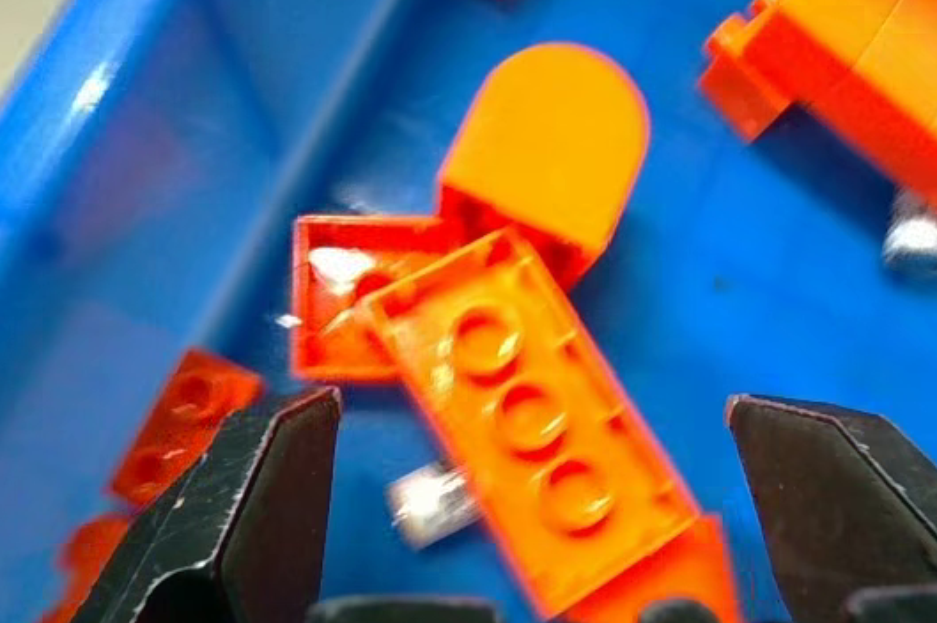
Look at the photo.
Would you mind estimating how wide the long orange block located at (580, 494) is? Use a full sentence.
The breadth of the long orange block located at (580, 494) is about 28 millimetres.
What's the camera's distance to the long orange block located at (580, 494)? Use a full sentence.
Seen from the camera, the long orange block located at (580, 494) lies at a depth of 108 millimetres.
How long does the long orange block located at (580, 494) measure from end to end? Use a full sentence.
The overall length of the long orange block located at (580, 494) works out to 56 millimetres.
